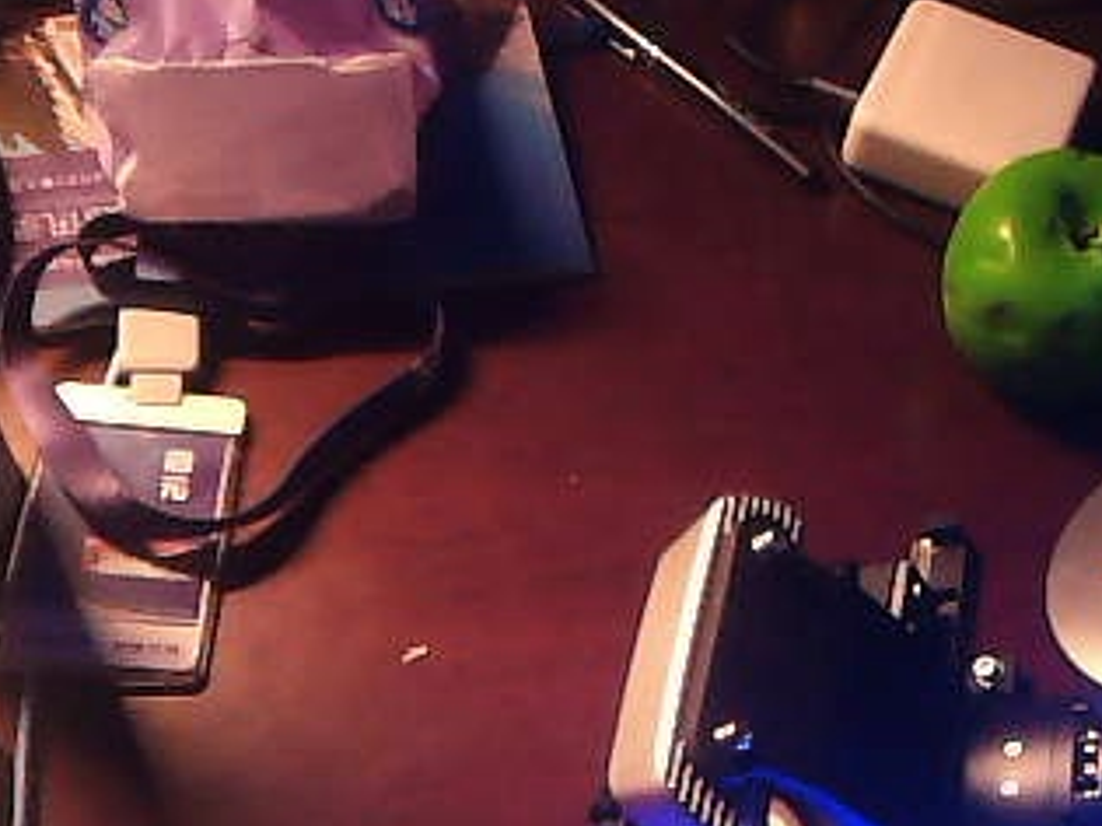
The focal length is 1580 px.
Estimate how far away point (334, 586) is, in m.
0.496
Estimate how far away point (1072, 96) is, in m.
0.602
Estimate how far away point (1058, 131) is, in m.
0.592
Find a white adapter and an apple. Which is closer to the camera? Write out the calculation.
White adapter: pixel (970, 96), depth ≈ 59.7 cm
Apple: pixel (1065, 257), depth ≈ 50.5 cm
Depths: 50.5 < 59.7
Answer: apple
